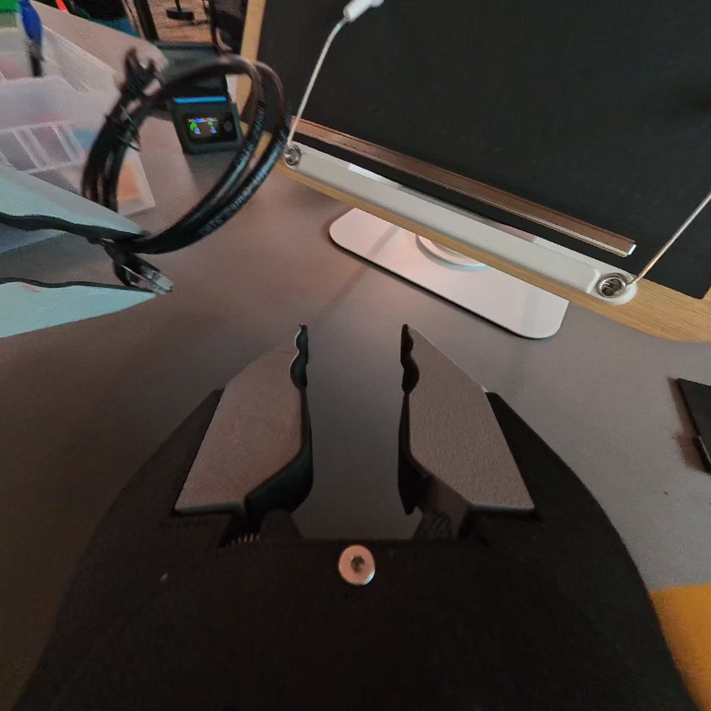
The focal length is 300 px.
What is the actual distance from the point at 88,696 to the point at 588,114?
235 millimetres

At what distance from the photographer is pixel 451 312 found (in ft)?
0.832

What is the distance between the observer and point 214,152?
1.269ft

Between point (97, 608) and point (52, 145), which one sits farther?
point (52, 145)

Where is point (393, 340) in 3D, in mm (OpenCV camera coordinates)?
(29, -11, 230)

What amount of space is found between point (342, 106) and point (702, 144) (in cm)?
17.7

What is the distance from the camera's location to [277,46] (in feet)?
0.639

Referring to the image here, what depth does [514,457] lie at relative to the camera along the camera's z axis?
0.239 ft

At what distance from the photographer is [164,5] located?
4148 millimetres

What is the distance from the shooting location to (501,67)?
152 mm

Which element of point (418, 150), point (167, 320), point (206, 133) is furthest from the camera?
point (206, 133)

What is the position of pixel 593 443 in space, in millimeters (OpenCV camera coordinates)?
(151, 57, 193)

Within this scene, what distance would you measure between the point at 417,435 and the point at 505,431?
0.076 feet

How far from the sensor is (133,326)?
0.218 meters

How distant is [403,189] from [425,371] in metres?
0.135

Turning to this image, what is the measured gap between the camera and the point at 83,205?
0.128m

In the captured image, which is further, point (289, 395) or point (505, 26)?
point (505, 26)

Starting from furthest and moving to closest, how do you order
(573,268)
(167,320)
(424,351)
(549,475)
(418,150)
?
(167,320) → (418,150) → (573,268) → (424,351) → (549,475)

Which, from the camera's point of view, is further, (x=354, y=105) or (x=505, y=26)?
(x=354, y=105)

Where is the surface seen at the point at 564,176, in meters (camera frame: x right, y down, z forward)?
(0.105, -0.089, 0.153)

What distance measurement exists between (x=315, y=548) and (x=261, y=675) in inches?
0.64

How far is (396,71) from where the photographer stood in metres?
0.170

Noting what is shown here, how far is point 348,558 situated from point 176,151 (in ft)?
1.607
